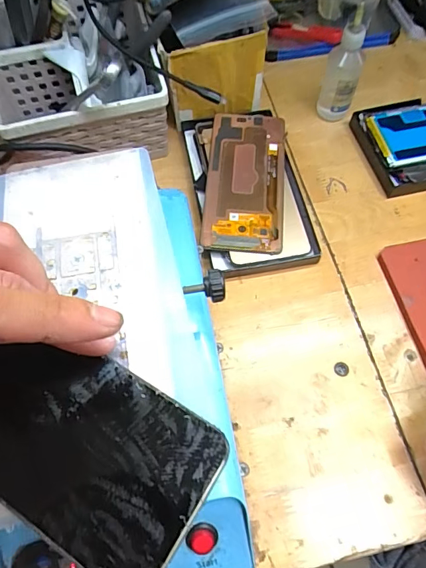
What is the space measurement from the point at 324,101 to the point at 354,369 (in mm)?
275

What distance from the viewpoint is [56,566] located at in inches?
8.60

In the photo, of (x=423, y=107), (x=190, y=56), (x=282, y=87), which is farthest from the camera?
(x=282, y=87)

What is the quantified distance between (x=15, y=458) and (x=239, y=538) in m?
0.133

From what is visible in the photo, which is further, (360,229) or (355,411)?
(360,229)

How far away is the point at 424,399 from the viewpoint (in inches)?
12.35

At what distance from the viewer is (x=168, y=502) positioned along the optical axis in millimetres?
164

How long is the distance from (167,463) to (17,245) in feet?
0.355

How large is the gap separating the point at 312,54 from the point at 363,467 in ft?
1.371

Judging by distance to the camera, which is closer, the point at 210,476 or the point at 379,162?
the point at 210,476

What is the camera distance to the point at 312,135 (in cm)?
43.1

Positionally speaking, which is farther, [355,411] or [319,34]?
[319,34]

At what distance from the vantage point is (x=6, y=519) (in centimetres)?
16.6

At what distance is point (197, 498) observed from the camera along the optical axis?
164 millimetres

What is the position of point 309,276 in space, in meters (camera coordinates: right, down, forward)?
(0.084, -0.007, 0.363)

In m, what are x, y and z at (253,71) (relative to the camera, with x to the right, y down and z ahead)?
(0.038, -0.198, 0.388)

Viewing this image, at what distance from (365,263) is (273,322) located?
0.326ft

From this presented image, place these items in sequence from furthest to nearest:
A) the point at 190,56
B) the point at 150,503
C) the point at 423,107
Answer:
the point at 423,107, the point at 190,56, the point at 150,503

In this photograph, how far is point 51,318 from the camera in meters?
0.140

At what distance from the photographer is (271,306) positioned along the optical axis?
35.2cm

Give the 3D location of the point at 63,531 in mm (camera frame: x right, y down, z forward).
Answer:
(-57, 94, 159)

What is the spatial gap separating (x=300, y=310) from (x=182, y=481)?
209mm

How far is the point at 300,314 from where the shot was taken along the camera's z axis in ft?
1.141
